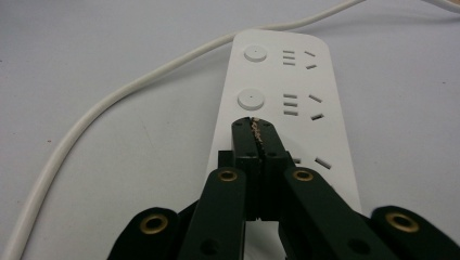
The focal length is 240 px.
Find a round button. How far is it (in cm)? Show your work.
Location: (251, 99)
Edges: (238, 99), (264, 99)
Size in pixels = 264 - 238 = 26 px
Physical size ≈ 1.4 cm
Distance from the camera = focal length * physical size / size in pixels = 240 * 1.4 / 26 = 12.9 cm
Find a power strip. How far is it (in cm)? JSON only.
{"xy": [280, 88], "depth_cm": 13.6}
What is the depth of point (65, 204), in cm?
12.2
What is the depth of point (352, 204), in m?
0.092
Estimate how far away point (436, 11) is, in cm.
26.7
